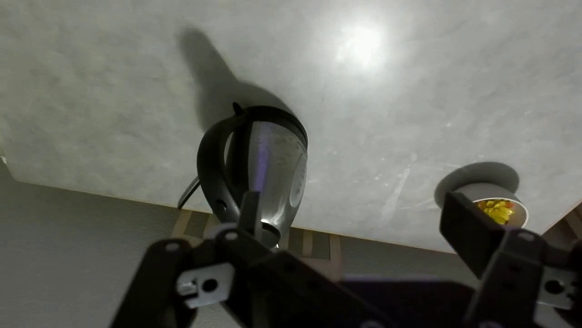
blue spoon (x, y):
Not in frame.
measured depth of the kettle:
512 millimetres.
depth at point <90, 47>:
524 millimetres.
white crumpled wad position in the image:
Not in frame.
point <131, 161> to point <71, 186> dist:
188 millimetres.
